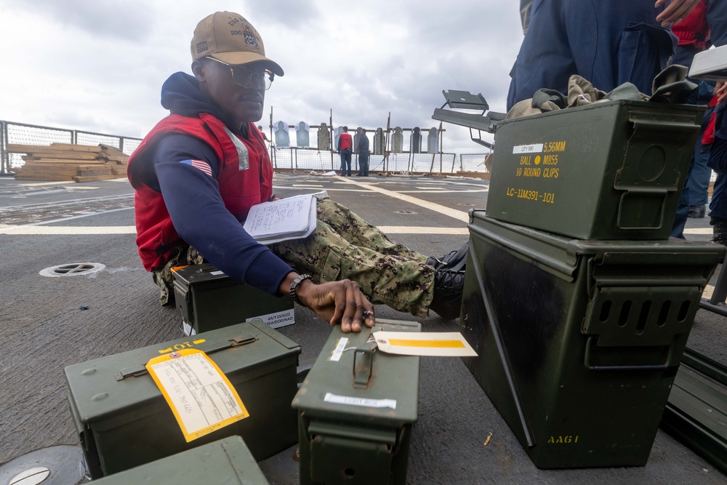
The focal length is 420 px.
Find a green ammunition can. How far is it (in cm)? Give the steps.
Pixel: (579, 337)
Opposite edges: (527, 227), (636, 463)
Size in the image = sqrt((636 - 527)**2 + (463 - 227)**2) = 260 px
True size ~ 37.5 cm
Distance from the camera = focal length * true size / size in the image = 420 * 37.5 / 260 = 60.6 cm
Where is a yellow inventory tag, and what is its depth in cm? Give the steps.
Pixel: (424, 343)
Opposite edges: (376, 340), (473, 349)
Size in the image = sqrt((473 - 376)**2 + (349 - 340)**2) = 97 px
True size ~ 13.9 cm
Distance from the camera = focal length * true size / size in the image = 420 * 13.9 / 97 = 60.2 cm
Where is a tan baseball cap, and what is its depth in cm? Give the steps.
Pixel: (230, 41)
Opposite edges: (195, 28), (282, 68)
Size in the image = sqrt((282 - 195)**2 + (68 - 28)**2) = 96 px
True size ~ 23.3 cm
Distance from the camera = focal length * true size / size in the image = 420 * 23.3 / 96 = 101.9 cm
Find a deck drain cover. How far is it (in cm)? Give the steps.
Pixel: (72, 269)
Opposite edges: (38, 273), (105, 266)
Size in the image = sqrt((105 - 38)**2 + (273 - 266)**2) = 67 px
True size ~ 21.6 cm
Distance from the camera = focal length * true size / size in the image = 420 * 21.6 / 67 = 135.4 cm
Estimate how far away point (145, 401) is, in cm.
50.2
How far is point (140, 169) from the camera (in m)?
0.88
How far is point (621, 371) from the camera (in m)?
0.59
